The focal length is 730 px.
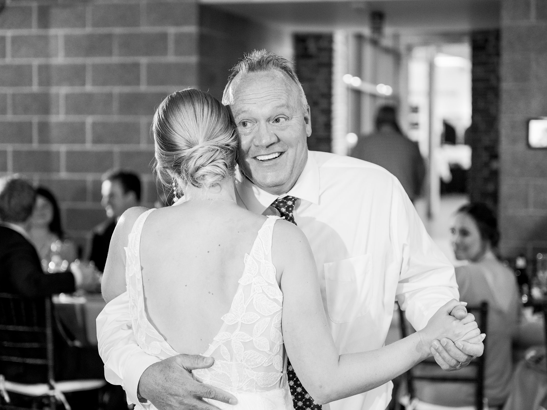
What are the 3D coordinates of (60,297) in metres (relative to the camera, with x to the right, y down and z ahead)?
(-1.14, 0.50, 3.94)

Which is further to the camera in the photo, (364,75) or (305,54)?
(364,75)

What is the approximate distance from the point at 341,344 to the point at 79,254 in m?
3.74

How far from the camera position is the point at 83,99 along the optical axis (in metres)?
5.46

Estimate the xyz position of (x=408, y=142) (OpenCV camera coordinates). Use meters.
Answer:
(1.10, -0.51, 5.97)

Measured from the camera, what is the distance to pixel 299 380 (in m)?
1.45

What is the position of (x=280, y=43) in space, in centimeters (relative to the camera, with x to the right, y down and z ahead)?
(7, -156, 706)

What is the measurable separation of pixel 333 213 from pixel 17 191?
7.48ft

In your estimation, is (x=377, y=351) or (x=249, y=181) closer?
(x=377, y=351)

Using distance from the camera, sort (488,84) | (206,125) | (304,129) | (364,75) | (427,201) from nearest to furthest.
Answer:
1. (206,125)
2. (304,129)
3. (488,84)
4. (364,75)
5. (427,201)

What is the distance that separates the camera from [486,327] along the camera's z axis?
3.09 meters

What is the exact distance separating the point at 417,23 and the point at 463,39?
4547mm

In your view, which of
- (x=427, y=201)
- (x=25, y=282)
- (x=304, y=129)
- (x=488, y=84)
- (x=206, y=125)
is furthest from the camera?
(x=427, y=201)

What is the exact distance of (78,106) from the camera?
5.47 meters

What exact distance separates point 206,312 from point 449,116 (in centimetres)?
2046

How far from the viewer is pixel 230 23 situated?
578cm

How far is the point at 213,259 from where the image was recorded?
4.60 feet

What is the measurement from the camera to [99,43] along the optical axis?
5.41 metres

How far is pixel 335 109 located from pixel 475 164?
1.61m

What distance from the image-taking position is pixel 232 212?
144cm

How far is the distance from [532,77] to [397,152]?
4.16 feet

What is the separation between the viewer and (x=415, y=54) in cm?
1572

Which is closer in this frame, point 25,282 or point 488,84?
point 25,282
